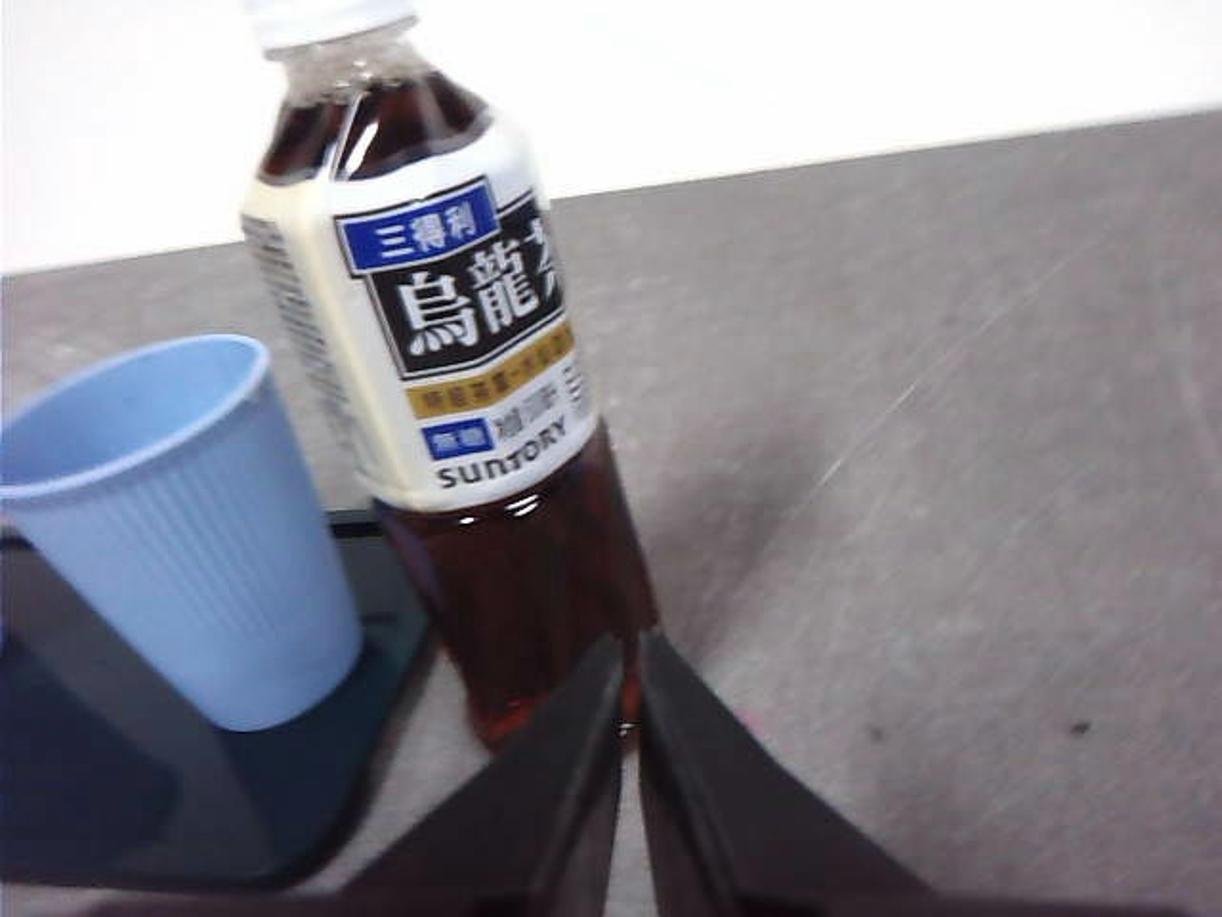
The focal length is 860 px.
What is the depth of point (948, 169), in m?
0.58
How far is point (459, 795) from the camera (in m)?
0.08
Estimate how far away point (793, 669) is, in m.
0.26
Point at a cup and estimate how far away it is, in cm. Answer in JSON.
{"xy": [155, 476], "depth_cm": 21.8}
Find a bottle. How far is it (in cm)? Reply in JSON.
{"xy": [396, 228], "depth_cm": 17.3}
